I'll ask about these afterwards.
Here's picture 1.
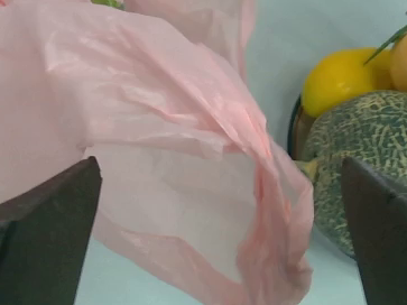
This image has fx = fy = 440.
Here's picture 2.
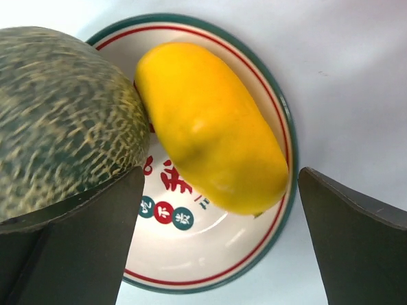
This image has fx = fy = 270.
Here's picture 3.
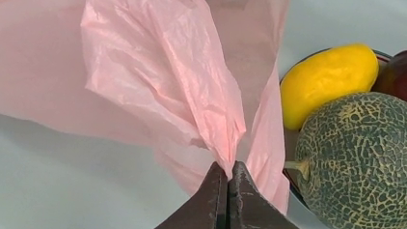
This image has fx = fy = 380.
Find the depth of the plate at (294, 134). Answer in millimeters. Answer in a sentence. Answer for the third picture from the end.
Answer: I'd say 395mm.
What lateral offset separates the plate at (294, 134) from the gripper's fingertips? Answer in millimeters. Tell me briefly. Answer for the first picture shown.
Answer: Best guess: 66mm right.
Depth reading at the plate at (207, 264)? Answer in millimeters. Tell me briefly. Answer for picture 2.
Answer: About 190mm from the camera.
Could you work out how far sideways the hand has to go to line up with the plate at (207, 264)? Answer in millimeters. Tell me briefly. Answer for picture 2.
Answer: Estimate: 10mm left.
